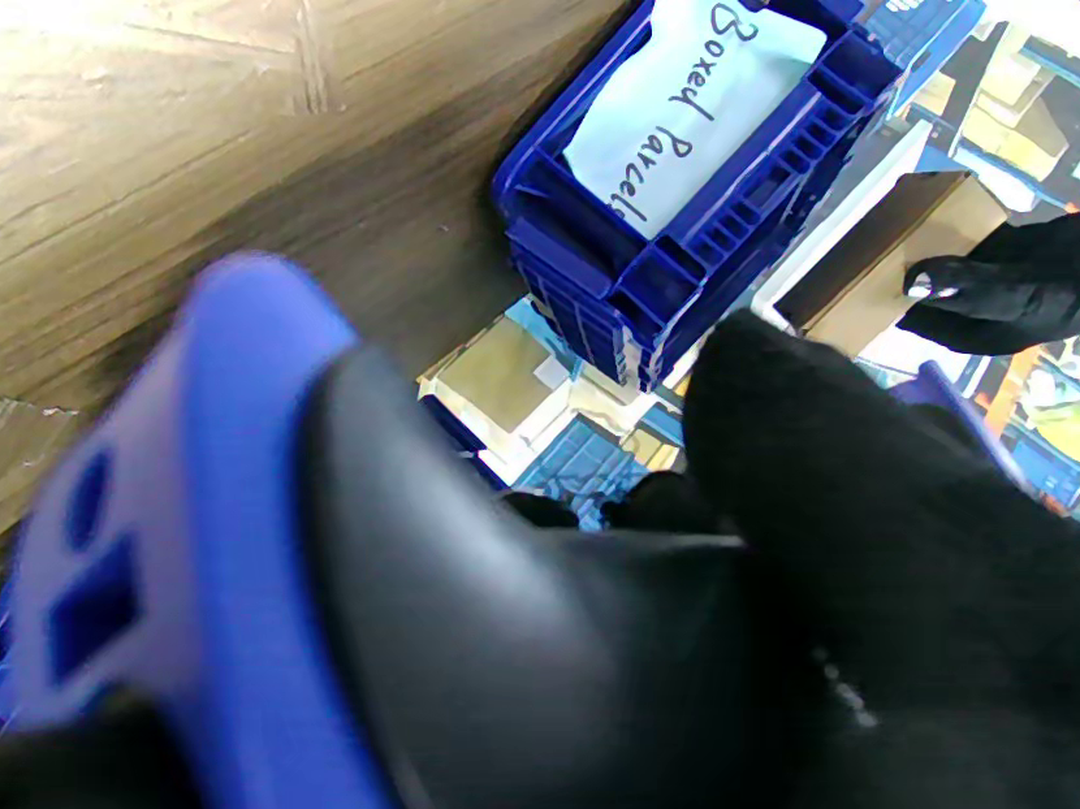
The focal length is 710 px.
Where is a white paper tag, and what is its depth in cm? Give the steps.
Position in the image: (700, 86)
Edge pixels: (637, 52), (742, 142)
Size in pixels = √((742 − 637)² + (142 − 52)²) = 138 px
Real size ≈ 7.9 cm
Distance from the camera = focal length × real size ÷ size in pixels = 710 × 7.9 ÷ 138 = 40.6 cm
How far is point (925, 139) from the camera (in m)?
0.89
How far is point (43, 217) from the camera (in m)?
0.23
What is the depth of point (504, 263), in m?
0.58
